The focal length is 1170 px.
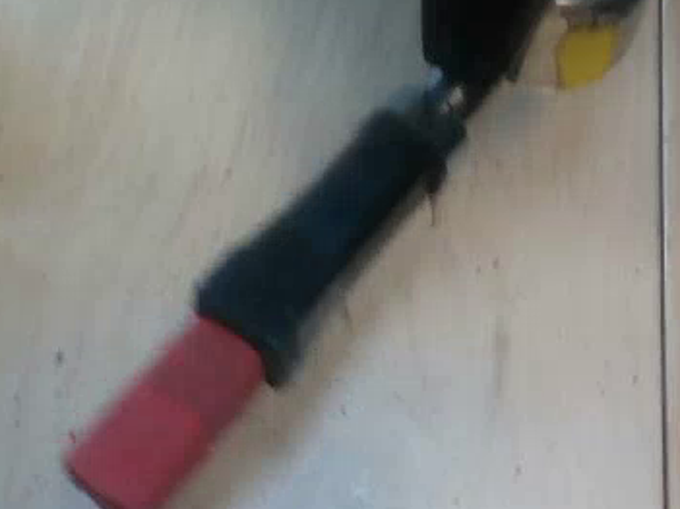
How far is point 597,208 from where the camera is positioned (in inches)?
14.46

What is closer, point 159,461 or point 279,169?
point 159,461

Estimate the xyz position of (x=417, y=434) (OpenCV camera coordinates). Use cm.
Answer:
(2.2, 5.1, 33.3)

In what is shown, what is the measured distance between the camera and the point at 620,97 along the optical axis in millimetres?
387

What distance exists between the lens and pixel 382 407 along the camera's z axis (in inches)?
13.28

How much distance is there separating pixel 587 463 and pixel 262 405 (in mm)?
93

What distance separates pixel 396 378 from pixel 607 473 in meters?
0.065

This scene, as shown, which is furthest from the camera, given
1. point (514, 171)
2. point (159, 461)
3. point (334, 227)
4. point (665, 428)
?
point (514, 171)

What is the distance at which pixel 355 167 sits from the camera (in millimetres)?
308

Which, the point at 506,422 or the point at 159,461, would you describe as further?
the point at 506,422

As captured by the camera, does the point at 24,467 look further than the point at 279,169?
No

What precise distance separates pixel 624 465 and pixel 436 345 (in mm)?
63

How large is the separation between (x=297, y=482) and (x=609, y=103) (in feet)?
0.529

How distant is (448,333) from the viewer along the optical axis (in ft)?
1.141

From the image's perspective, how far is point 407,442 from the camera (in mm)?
332

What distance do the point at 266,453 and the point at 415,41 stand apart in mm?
153

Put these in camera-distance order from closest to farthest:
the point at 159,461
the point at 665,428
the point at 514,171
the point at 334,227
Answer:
1. the point at 159,461
2. the point at 334,227
3. the point at 665,428
4. the point at 514,171

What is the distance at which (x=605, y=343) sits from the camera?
346 millimetres

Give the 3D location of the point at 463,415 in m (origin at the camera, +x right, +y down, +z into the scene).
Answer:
(0.036, 0.046, 0.336)

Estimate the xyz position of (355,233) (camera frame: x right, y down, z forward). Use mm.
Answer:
(4, -5, 297)

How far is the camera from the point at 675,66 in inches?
15.41

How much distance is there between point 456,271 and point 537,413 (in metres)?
0.051

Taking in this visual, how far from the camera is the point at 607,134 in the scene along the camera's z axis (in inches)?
14.97
